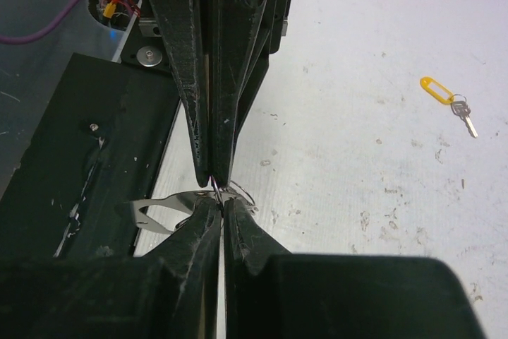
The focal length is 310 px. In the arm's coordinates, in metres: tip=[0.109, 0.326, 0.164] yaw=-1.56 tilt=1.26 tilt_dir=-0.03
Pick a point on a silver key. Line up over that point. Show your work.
Silver key: pixel (459, 106)
Where the gripper would land: (205, 250)
Offset right in the picture ~ 0.331 m
Offset up in the picture ~ 0.188 m
Picture right, in the arm's axes = (cos(yaw), sin(yaw)) = (cos(-1.56), sin(-1.56)) = (0.011, -1.000)
Picture up, in the arm's axes = (-sin(yaw), cos(yaw)) = (1.000, 0.011)
Move = offset right * picture right + offset up * picture up = 0.331 * (0.011, -1.000) + 0.188 * (1.000, 0.011) = (0.192, -0.329) m
Target = tip + move = (0.109, 0.326) + (0.192, -0.329) = (0.301, -0.003) m
Distance to move = sqrt(0.192**2 + (-0.329)**2) = 0.381 m
Lined up already (within 0.02 m)? 0.381 >= 0.02, so no
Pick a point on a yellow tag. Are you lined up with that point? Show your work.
Yellow tag: pixel (434, 88)
Where the gripper would land: (205, 250)
Offset right in the picture ~ 0.301 m
Offset up in the picture ~ 0.213 m
Picture right, in the arm's axes = (cos(yaw), sin(yaw)) = (cos(-1.56), sin(-1.56)) = (0.011, -1.000)
Picture up, in the arm's axes = (-sin(yaw), cos(yaw)) = (1.000, 0.011)
Move = offset right * picture right + offset up * picture up = 0.301 * (0.011, -1.000) + 0.213 * (1.000, 0.011) = (0.216, -0.299) m
Target = tip + move = (0.109, 0.326) + (0.216, -0.299) = (0.325, 0.027) m
Distance to move = sqrt(0.216**2 + (-0.299)**2) = 0.369 m
Lined up (within 0.02 m)? 0.369 >= 0.02, so no
